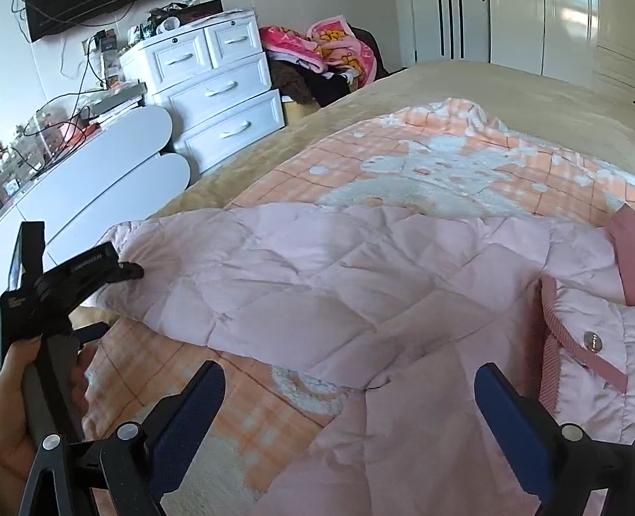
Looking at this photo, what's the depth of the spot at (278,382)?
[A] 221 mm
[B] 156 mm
[A] 221 mm
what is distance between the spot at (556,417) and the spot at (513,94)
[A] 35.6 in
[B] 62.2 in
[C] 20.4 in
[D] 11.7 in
[A] 35.6 in
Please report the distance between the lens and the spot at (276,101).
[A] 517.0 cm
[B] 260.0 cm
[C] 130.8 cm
[C] 130.8 cm
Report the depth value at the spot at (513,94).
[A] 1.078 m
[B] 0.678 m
[B] 0.678 m
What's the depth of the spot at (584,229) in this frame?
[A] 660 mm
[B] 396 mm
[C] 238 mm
[C] 238 mm
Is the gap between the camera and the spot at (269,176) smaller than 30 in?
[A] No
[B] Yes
[B] Yes
